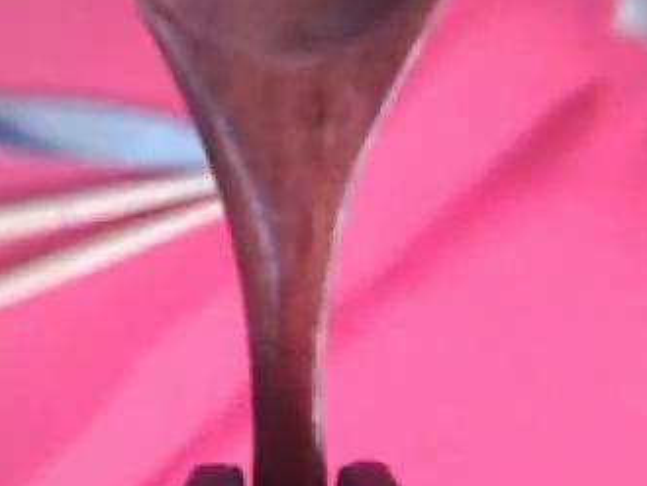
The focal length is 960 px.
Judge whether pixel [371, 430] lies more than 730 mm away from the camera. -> No
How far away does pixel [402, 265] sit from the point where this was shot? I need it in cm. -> Around 30.2 cm
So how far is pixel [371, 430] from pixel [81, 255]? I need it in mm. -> Around 102 mm
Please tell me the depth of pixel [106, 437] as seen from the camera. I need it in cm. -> Around 27.5 cm
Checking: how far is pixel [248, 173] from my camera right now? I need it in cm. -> Around 9.3 cm
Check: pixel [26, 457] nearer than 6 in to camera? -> No
